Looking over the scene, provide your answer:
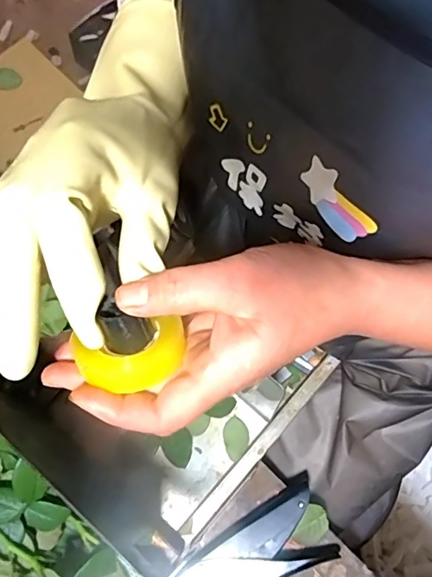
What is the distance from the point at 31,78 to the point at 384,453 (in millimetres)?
735

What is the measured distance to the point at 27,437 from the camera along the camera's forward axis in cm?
44.1

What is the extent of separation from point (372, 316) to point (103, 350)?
142mm

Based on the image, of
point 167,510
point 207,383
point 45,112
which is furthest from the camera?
point 45,112

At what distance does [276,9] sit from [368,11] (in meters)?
0.05

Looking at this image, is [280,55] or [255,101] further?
[255,101]

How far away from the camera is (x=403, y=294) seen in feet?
0.83

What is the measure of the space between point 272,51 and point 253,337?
0.448ft

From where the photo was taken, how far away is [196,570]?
0.43 metres

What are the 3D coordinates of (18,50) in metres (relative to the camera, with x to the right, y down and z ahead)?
(-0.308, -0.369, 0.819)

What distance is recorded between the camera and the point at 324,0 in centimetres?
21.2

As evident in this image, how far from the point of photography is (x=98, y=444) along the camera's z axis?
47.1 cm

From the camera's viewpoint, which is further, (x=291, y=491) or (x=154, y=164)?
(x=291, y=491)

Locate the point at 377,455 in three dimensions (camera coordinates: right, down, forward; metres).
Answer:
(0.162, 0.168, 0.469)

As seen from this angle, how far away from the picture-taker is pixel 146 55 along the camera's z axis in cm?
32.0

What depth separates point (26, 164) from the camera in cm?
25.0

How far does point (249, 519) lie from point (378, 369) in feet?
0.64

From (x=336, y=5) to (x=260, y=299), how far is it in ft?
0.41

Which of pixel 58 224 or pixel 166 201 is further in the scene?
pixel 166 201

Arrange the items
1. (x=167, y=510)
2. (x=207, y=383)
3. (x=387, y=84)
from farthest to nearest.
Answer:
(x=167, y=510) → (x=207, y=383) → (x=387, y=84)

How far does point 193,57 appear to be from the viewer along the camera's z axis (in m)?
0.29

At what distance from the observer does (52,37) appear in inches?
69.76

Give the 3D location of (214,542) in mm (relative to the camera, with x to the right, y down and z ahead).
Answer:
(-1, 243, 443)
